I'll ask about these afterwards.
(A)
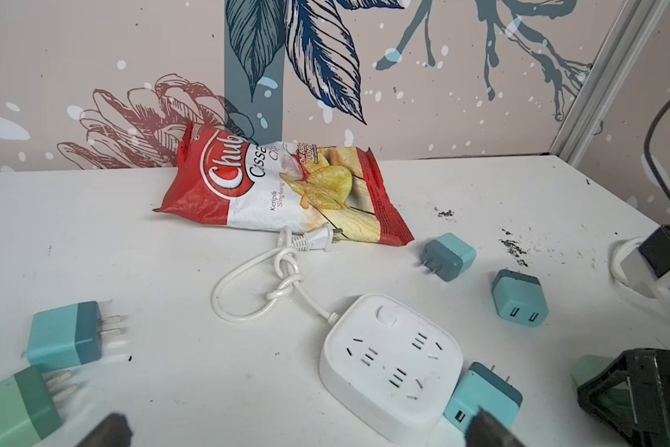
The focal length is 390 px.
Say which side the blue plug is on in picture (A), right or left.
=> Right.
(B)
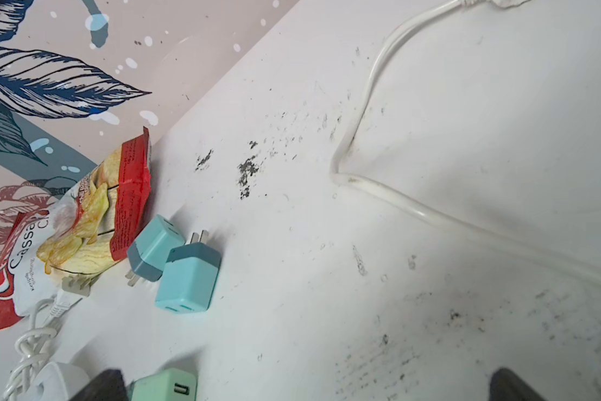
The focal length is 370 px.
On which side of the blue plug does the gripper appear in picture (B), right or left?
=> Right.
